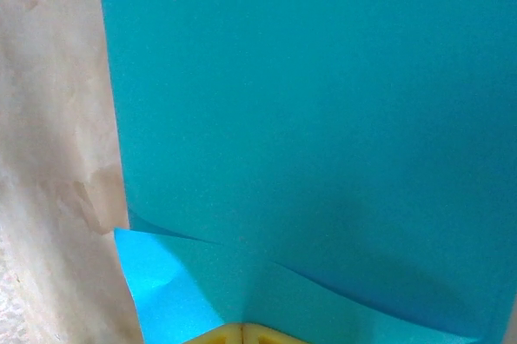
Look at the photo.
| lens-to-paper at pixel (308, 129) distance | 66 millimeters. |
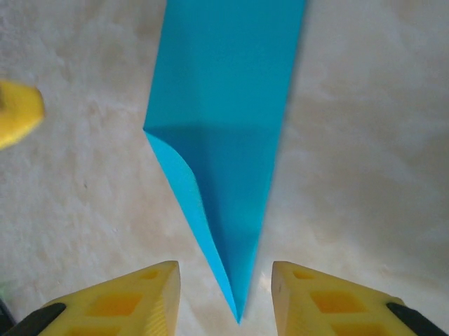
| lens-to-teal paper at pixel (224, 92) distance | 166 millimeters. |
